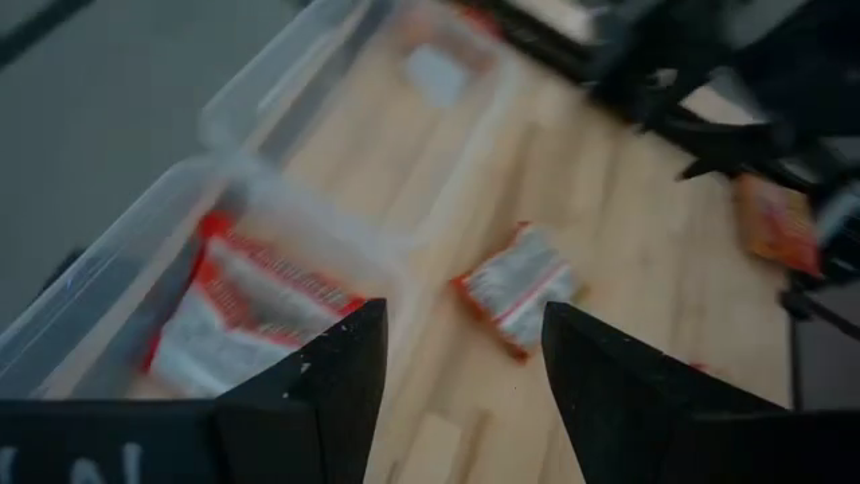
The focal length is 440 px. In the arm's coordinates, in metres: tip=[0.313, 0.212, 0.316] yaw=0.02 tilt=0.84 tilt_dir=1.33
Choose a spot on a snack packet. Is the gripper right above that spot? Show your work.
Snack packet: at (524, 277)
Where the gripper would land: (348, 420)
Error right in the image ≈ 0.173 m
Error up in the image ≈ 0.144 m
Image right, in the arm's axes = (cos(yaw), sin(yaw)) = (cos(0.02), sin(0.02)) = (1.000, 0.020)
Image up, in the arm's axes = (-sin(yaw), cos(yaw)) = (-0.020, 1.000)
Move = error right · image right + error up · image up = 0.173 · (1.000, 0.020) + 0.144 · (-0.020, 1.000) = (0.170, 0.147) m
Goal = tip + move = (0.313, 0.212) + (0.170, 0.147) = (0.483, 0.359) m
Distance to move = √(0.170² + 0.147²) = 0.225 m
Lined up (within 0.02 m)? 0.225 ≥ 0.02, so no
